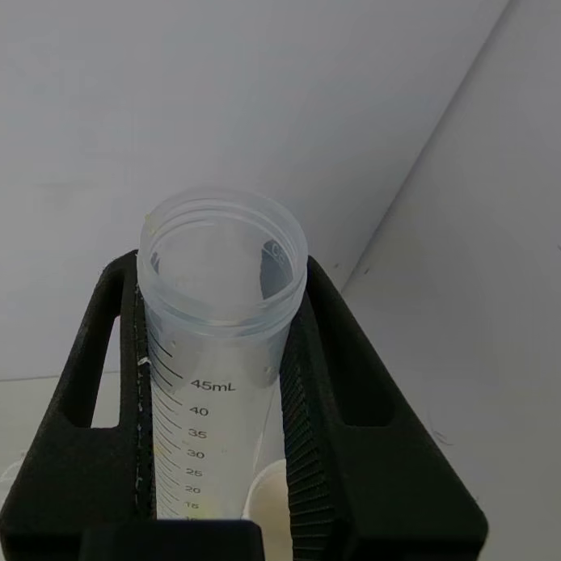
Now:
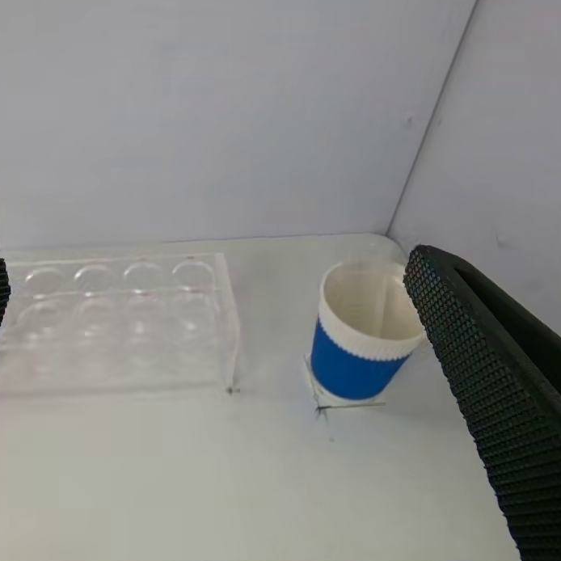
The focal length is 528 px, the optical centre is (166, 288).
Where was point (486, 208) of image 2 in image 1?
[417, 388]
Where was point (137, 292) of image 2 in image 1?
hidden
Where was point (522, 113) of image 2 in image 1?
[466, 308]
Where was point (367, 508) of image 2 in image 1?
out of view
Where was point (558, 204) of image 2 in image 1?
[504, 426]
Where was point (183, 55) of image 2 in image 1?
[81, 203]
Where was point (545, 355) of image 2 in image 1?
on the gripper
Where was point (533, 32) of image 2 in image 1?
[483, 227]
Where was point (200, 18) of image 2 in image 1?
[103, 166]
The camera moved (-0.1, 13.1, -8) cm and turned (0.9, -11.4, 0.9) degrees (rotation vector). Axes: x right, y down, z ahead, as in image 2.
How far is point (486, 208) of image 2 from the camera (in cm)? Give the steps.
Match in image 1: (417, 388)
Lens distortion: small
With the camera's turn undone = (417, 388) rotated by (-0.9, 11.4, -0.9) degrees = (564, 405)
Parallax in y = 405 - 208 = 197 px
Pixels from centre = 405 - 288 = 117 px
Depth = (focal length · move down - pixels from centre · move ahead) / parallax = (528 · 13.1 - 117 · (-8)) / 197 = (6916.8 - (-936)) / 197 = 7852.8 / 197 = 39.9 cm
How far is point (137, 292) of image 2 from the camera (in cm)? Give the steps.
Match in image 1: hidden, so can't triangulate
Estimated depth ≈ 39.5 cm
